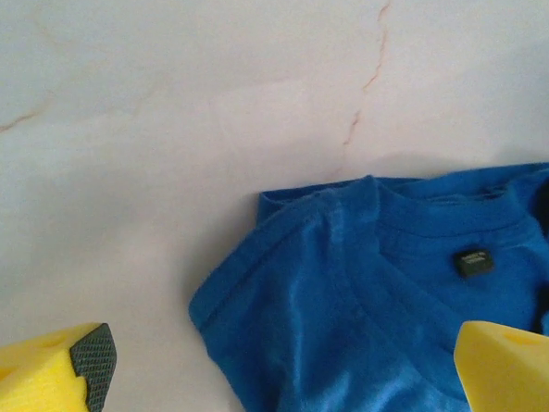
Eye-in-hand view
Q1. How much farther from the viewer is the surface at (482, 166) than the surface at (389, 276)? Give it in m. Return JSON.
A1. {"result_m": 0.057}

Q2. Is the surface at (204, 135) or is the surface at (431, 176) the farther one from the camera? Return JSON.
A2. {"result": "surface at (431, 176)"}

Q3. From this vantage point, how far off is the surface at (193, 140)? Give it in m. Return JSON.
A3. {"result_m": 0.132}

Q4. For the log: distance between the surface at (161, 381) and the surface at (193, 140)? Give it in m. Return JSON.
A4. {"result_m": 0.087}

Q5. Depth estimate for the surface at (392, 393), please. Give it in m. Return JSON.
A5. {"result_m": 0.135}

